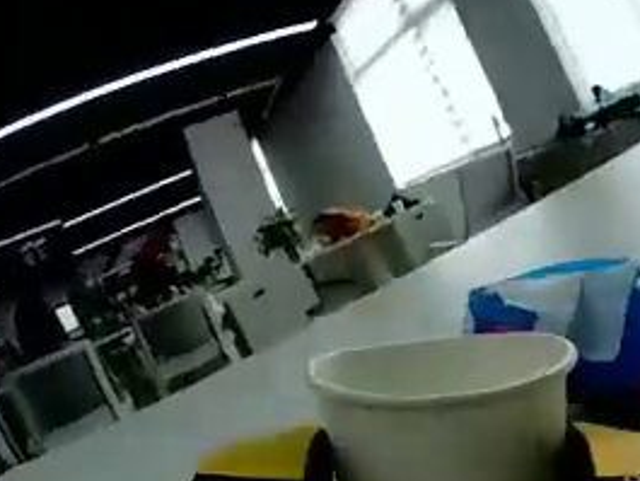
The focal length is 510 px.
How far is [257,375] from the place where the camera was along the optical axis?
29.00 inches

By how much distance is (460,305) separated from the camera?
57.0 centimetres

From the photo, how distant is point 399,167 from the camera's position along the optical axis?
4915 millimetres

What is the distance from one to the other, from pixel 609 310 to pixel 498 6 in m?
3.16

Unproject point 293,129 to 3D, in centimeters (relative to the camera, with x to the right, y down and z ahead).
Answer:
(-35.9, -135.8, 629.7)

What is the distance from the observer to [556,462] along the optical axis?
3.66 inches

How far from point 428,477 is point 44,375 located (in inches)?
89.22

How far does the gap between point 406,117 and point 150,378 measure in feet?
10.22

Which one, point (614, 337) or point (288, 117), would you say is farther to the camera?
point (288, 117)

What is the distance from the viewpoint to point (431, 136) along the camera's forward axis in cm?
423.3

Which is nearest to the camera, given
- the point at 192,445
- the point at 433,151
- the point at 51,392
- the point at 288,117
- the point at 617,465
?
the point at 617,465

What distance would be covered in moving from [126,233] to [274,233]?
10.896 ft

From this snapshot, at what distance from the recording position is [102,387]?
2.02 m

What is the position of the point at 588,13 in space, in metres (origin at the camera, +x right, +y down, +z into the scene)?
(1.374, -1.216, 2.250)

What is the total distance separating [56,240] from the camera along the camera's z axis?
3.25 meters

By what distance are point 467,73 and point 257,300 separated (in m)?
2.18

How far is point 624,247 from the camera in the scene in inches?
17.81

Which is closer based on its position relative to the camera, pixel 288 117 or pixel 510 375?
pixel 510 375

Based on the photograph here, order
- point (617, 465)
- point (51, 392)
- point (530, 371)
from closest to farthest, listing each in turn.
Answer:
point (617, 465) → point (530, 371) → point (51, 392)

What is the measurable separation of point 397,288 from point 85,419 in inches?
70.27

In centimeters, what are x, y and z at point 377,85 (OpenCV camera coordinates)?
(51.7, -146.1, 470.1)

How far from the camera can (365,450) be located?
9.8 cm

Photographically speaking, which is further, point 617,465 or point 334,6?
point 334,6
